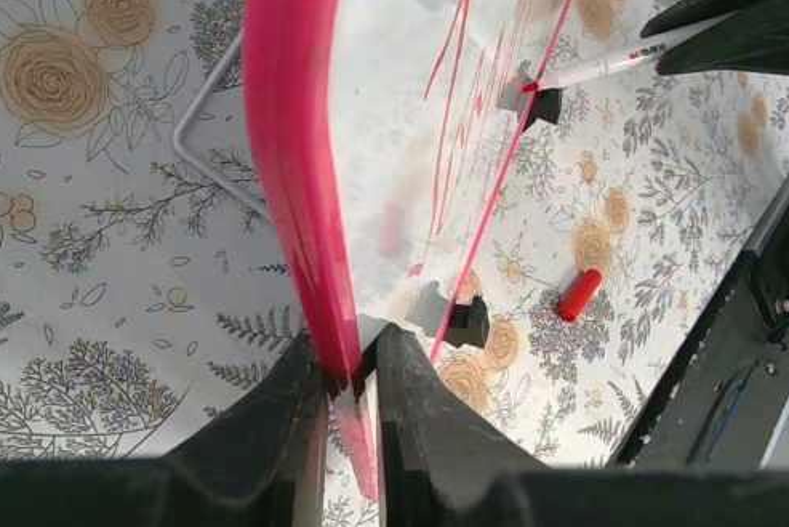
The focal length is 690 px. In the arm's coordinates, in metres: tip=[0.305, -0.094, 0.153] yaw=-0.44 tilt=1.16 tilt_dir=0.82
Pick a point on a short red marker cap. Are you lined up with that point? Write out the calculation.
Short red marker cap: pixel (580, 292)
Where the gripper would land, going straight down: (147, 363)
Offset right in the image ≈ 0.259 m
Offset up in the image ≈ 0.049 m
Image right, in the arm's axes = (cos(yaw), sin(yaw)) = (cos(-0.44), sin(-0.44)) = (0.905, -0.426)
Image up, in the arm's axes = (-sin(yaw), cos(yaw)) = (0.426, 0.905)
Move = offset right * image right + offset up * image up = 0.259 * (0.905, -0.426) + 0.049 * (0.426, 0.905) = (0.255, -0.066) m
Target = tip + move = (0.305, -0.094) + (0.255, -0.066) = (0.560, -0.160) m
Length of the move = sqrt(0.255^2 + (-0.066)^2) = 0.263 m
Lined up (within 0.02 m)? 0.263 >= 0.02, so no
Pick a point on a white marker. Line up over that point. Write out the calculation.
White marker: pixel (642, 52)
Where the gripper would land, going straight down: (147, 363)
Offset right in the image ≈ 0.157 m
Offset up in the image ≈ 0.127 m
Image right, in the arm's axes = (cos(yaw), sin(yaw)) = (cos(-0.44), sin(-0.44)) = (0.905, -0.426)
Image up, in the arm's axes = (-sin(yaw), cos(yaw)) = (0.426, 0.905)
Move = offset right * image right + offset up * image up = 0.157 * (0.905, -0.426) + 0.127 * (0.426, 0.905) = (0.196, 0.048) m
Target = tip + move = (0.305, -0.094) + (0.196, 0.048) = (0.501, -0.046) m
Length of the move = sqrt(0.196^2 + 0.048^2) = 0.202 m
Lined up before the move (within 0.02 m)? 0.202 >= 0.02, so no
